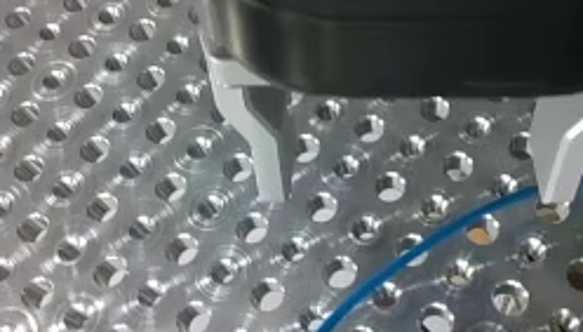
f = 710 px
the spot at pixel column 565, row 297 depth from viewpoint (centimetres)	17.8
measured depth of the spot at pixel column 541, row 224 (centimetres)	18.7
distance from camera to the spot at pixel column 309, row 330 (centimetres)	18.6
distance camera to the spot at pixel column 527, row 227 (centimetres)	18.7
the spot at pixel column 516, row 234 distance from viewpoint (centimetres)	18.7
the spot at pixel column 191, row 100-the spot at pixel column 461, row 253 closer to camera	spot at pixel column 461, row 253
